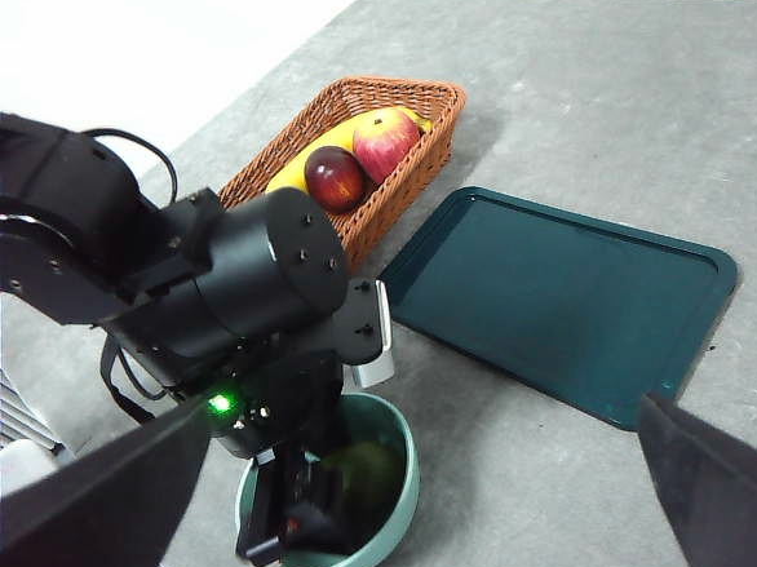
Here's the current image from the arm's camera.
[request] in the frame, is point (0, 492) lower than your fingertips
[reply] yes
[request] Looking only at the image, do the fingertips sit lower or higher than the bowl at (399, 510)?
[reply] higher
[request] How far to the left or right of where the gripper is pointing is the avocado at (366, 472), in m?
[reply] left 0.035 metres
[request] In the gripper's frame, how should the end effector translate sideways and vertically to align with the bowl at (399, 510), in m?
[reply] left 0.014 metres and down 0.167 metres
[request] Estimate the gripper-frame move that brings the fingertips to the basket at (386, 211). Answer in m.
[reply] left 0.035 metres, down 0.071 metres and forward 0.427 metres
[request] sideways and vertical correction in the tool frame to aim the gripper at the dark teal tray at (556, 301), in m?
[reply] right 0.104 metres and down 0.114 metres
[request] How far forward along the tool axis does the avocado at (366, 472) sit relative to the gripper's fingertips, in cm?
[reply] around 17.8 centimetres
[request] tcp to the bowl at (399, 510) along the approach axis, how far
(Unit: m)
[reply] around 0.149 metres
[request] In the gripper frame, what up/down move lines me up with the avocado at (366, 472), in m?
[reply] down 0.165 metres
